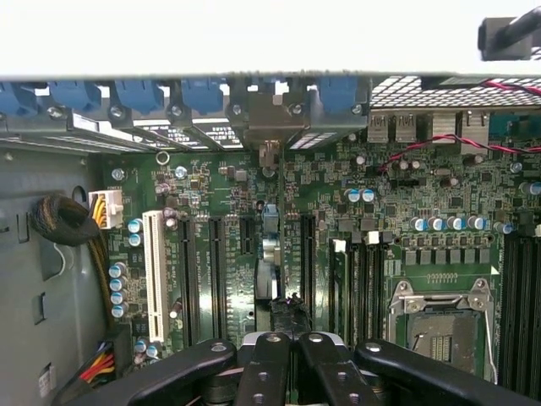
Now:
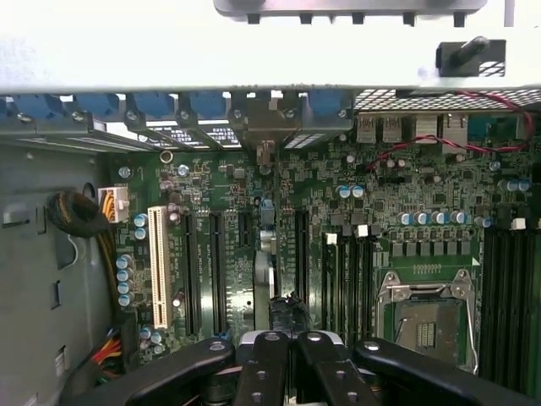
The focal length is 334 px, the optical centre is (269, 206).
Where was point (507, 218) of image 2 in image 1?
[530, 224]
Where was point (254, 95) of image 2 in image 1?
[256, 88]
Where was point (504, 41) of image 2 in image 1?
out of view
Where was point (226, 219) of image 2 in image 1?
[226, 224]
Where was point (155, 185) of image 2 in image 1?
[151, 188]
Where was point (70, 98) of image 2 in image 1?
[46, 91]
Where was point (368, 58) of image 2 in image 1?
[394, 39]
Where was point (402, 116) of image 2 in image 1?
[418, 113]
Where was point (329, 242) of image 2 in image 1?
[337, 249]
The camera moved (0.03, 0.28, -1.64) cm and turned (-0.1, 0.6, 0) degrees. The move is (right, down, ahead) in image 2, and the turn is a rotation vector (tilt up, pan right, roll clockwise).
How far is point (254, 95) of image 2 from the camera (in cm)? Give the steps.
Same point in image 1: (256, 88)
Lens distortion: small
Without the rotation = (256, 88) rotated by (0.1, -0.6, 0) degrees = (252, 87)
Disparity in y = 87 − 95 = -8 px, too small to triangulate
Estimated depth ≈ 12.7 cm
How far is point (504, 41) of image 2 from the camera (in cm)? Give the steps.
Same point in image 1: out of view, so can't triangulate
Estimated depth ≈ 9.1 cm
